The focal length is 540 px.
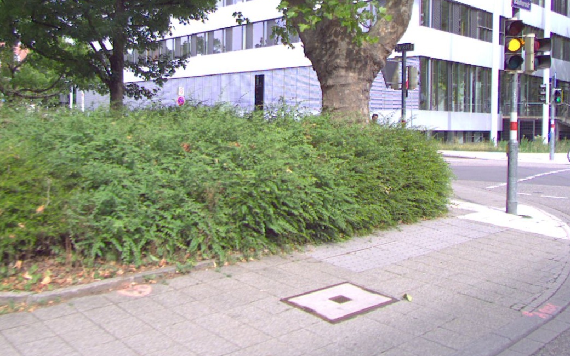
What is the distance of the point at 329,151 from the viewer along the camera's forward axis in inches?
276

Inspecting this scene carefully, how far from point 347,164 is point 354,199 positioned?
43 cm

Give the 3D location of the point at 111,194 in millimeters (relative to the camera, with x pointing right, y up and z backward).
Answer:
(-1618, -155, -4965)

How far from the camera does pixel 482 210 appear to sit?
934cm

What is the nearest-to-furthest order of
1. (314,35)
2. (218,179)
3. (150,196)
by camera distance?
(150,196) → (218,179) → (314,35)

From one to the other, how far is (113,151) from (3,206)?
5.22ft

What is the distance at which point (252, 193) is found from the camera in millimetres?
5933

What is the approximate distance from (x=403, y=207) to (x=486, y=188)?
6046 mm

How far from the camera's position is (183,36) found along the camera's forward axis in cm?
5383

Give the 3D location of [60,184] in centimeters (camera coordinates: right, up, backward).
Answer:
(-222, -7, -522)

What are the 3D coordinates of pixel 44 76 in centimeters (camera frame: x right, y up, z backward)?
(-1265, 508, -2724)

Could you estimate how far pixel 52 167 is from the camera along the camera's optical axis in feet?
17.1

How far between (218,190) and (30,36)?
562 inches

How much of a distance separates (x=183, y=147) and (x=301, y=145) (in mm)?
1397

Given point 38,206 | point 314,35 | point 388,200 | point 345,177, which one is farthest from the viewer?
point 314,35

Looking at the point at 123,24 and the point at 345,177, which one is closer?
the point at 345,177

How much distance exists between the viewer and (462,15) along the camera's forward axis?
38111 millimetres

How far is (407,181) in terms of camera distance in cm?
777

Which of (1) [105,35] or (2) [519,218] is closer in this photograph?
(2) [519,218]

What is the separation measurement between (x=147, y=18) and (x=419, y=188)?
15574 millimetres

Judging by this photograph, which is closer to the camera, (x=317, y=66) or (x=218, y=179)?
(x=218, y=179)

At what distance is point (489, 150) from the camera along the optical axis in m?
26.9

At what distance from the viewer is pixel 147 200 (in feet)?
17.1
